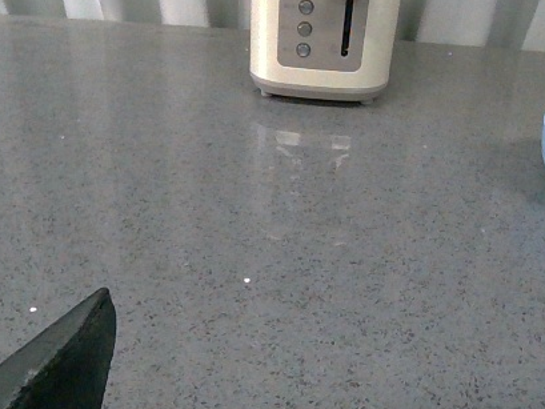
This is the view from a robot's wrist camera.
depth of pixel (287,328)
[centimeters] 30.0cm
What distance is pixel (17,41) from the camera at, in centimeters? 75.7cm
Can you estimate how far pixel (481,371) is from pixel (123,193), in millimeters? 285mm
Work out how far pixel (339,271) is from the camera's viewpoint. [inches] 13.5in
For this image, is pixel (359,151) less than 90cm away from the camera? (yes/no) yes
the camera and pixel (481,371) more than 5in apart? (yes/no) yes
